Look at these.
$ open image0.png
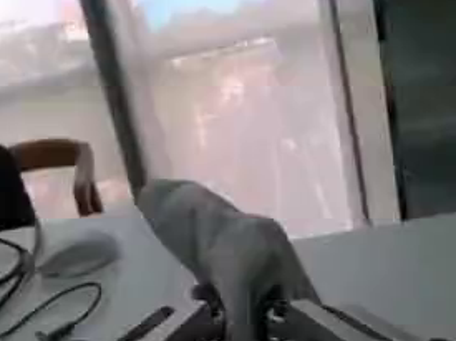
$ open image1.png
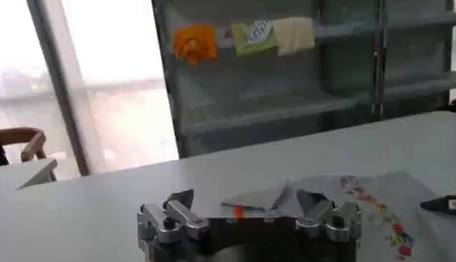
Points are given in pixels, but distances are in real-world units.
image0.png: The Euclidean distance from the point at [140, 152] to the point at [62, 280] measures 1.19 m.
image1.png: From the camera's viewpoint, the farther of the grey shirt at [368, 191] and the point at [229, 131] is the point at [229, 131].
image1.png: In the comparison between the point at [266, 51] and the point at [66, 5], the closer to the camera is the point at [266, 51].
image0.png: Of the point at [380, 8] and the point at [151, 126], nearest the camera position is the point at [380, 8].
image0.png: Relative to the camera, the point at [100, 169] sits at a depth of 1.89 m.
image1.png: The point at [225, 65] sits 1.51 m from the camera.
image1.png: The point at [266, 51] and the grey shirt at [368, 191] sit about 0.90 m from each other.
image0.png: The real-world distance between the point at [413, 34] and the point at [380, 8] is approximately 0.53 m.
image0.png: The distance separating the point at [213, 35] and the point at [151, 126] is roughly 0.36 m.
